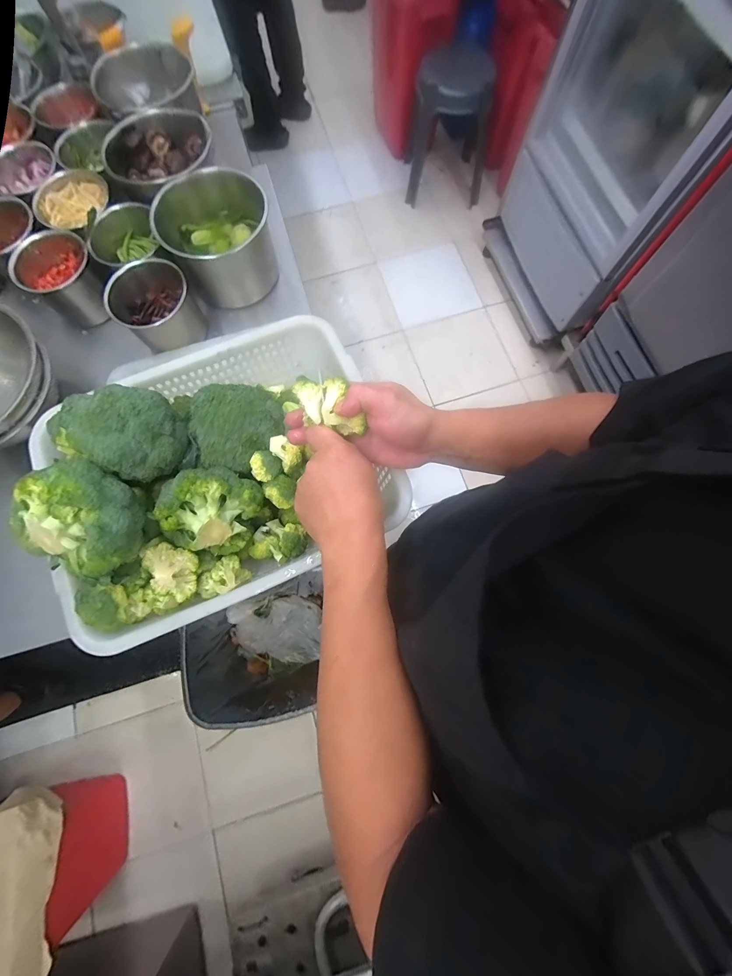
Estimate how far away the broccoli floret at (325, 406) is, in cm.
33.4
